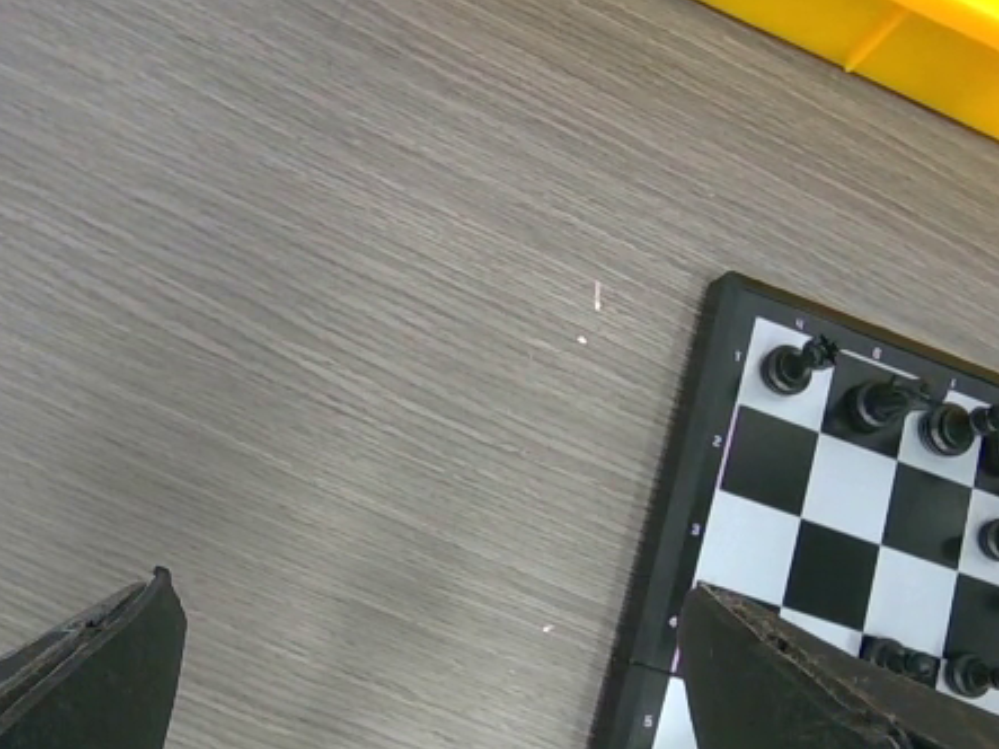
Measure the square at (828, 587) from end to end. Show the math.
Physical size ≈ 2.9 cm
Edge pixels: (821, 617), (841, 536)
Size in pixels = √((841 - 821)² + (617 - 536)²) = 83 px
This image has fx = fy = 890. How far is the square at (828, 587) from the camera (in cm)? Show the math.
Distance from the camera = focal length · physical size / size in pixels = 890 · 2.9 / 83 = 31.1 cm
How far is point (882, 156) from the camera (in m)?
0.343
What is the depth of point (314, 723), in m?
0.277
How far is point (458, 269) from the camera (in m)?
0.305
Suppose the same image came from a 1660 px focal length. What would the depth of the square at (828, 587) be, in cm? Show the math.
Distance from the camera = focal length · physical size / size in pixels = 1660 · 2.9 / 83 = 58.0 cm
